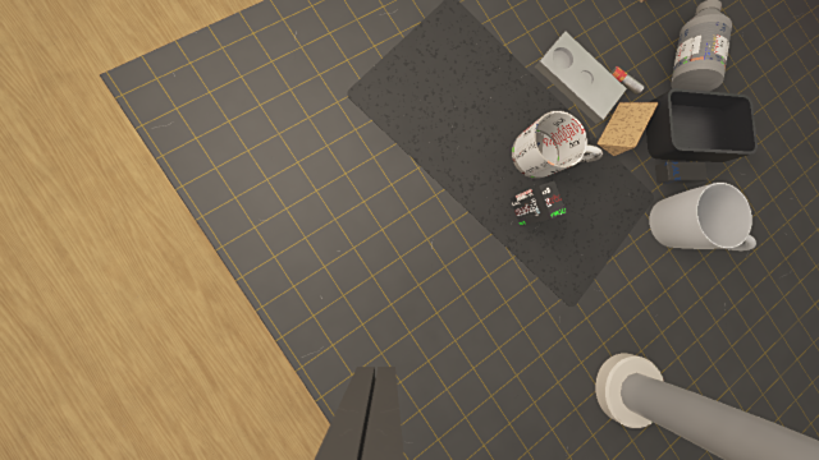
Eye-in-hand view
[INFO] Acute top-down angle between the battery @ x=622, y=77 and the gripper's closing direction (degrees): 32
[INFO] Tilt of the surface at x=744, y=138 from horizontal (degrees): 90
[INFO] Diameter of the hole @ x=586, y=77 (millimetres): 22
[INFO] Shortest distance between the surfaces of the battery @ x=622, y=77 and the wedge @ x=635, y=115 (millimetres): 25
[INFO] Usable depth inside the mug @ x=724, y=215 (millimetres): 73
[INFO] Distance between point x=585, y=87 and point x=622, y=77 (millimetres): 68
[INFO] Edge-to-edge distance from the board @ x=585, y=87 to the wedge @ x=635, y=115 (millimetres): 8
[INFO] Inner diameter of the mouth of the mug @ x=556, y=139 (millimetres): 67
